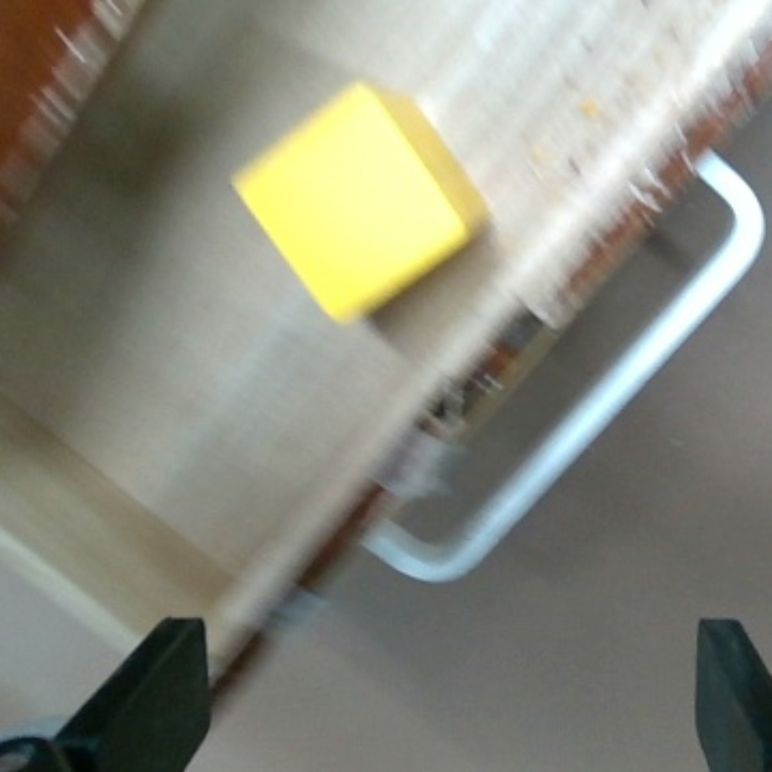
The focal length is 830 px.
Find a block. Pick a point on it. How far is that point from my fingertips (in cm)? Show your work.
Where the fingertips would meet: pixel (454, 647), depth ≈ 16.4 cm
Block: pixel (354, 200), depth ≈ 23.1 cm
Forward = object depth − fingertip depth = 23.1 − 16.4 = 6.7 cm
Right of the fingertips ≈ -3.2 cm
Down from the fingertips ≈ -9.9 cm
Straight-line distance = √(forward² + right² + down²) = √(6.7² + (-3.2)² + (-9.9)²) = 12.4 cm
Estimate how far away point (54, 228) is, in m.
0.29
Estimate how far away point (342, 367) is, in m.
0.29
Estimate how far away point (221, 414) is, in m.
0.30
